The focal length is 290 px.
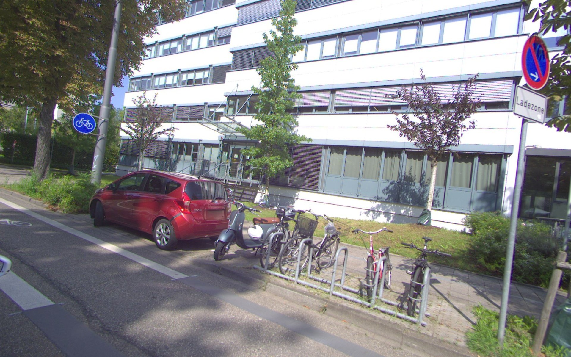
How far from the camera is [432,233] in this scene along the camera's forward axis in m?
9.86

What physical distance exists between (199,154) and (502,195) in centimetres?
2062

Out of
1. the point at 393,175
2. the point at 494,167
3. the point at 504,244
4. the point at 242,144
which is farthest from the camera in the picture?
the point at 242,144

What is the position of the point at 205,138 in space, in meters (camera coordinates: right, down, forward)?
(-6.67, -3.79, 24.10)

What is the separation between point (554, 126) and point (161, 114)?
94.0 feet

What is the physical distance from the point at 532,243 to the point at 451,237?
2120 mm

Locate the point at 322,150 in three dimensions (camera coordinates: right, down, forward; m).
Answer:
(2.40, -2.31, 19.83)

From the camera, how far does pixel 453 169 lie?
528 inches

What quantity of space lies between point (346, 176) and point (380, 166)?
6.06 ft

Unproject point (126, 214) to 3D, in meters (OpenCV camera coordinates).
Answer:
(-3.55, 0.60, 6.53)

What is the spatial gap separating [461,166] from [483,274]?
24.7 feet

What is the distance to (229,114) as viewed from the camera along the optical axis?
2078cm

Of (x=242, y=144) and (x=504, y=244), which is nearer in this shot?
(x=504, y=244)

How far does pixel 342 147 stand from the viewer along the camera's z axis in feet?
52.7

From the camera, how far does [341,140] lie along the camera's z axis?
1594 centimetres

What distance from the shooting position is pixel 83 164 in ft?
107

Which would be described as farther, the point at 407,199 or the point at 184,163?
the point at 184,163

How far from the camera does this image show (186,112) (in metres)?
25.5

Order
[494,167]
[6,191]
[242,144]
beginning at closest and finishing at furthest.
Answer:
[6,191], [494,167], [242,144]

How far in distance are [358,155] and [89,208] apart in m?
12.4

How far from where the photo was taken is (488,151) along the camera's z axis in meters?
12.5

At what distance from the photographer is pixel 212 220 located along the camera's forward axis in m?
6.15
